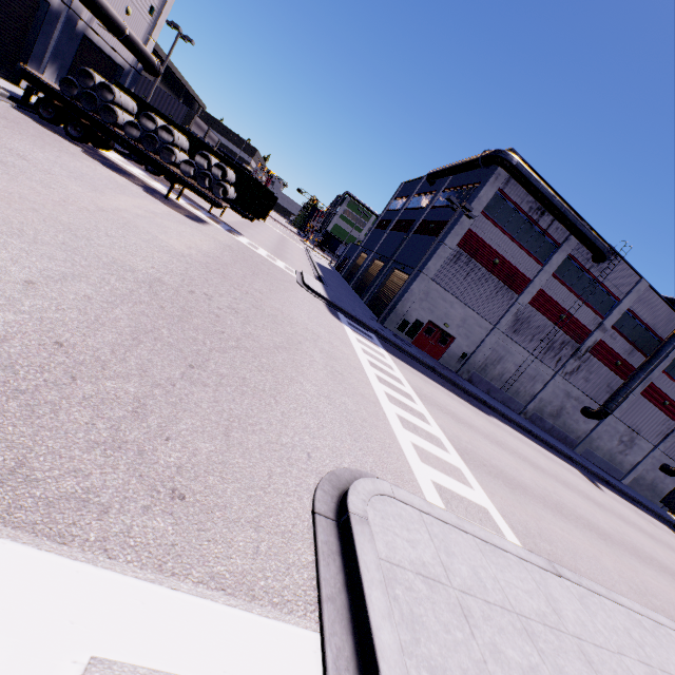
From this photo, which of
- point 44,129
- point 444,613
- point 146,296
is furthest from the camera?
point 44,129

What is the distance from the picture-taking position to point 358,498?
4812 millimetres

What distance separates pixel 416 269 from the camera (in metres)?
24.3

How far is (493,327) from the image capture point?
90.3 ft

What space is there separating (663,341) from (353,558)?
37.2 meters

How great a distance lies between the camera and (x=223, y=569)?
312 cm

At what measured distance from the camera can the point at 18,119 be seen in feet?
43.1

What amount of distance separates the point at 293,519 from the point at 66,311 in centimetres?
438

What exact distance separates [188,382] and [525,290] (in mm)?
27786

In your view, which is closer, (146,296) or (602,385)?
(146,296)

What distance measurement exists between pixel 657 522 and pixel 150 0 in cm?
5346

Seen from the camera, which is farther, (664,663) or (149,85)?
(149,85)

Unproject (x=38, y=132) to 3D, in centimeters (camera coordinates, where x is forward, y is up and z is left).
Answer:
(1333, 810, 1181)

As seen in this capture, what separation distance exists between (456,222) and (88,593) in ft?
86.6

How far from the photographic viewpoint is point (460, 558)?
5.12 metres

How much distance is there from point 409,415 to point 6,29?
2549cm

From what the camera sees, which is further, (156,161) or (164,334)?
(156,161)

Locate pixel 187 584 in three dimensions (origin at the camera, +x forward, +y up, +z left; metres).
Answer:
(2.83, -2.08, 1.26)

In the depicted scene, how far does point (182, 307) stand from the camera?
7.49 meters

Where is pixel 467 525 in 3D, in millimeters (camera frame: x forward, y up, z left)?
(6121, -3414, -2362)

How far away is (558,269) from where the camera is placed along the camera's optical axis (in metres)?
26.8

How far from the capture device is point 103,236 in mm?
8219

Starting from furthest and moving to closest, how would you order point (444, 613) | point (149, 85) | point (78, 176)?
point (149, 85) → point (78, 176) → point (444, 613)
